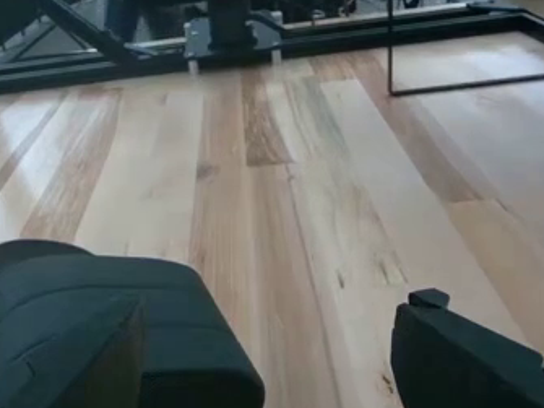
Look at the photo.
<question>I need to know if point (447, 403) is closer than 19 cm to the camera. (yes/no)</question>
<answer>Yes.</answer>
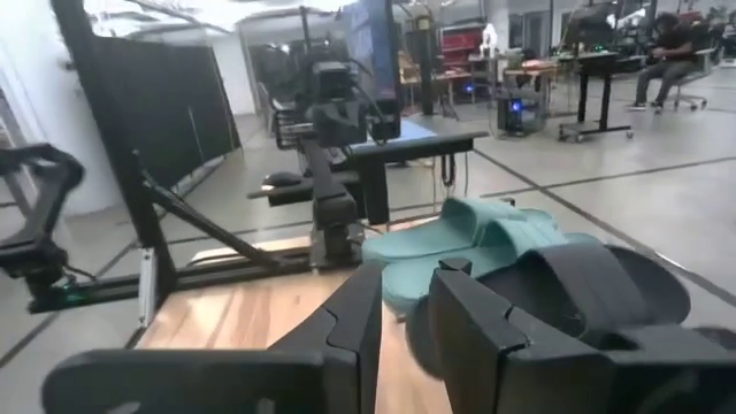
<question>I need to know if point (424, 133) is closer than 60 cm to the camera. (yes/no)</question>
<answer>No.</answer>
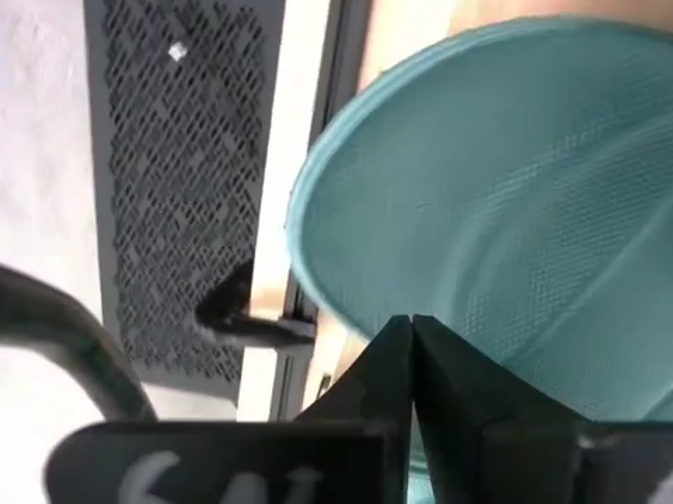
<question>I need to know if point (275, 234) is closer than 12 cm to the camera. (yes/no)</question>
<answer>No.</answer>
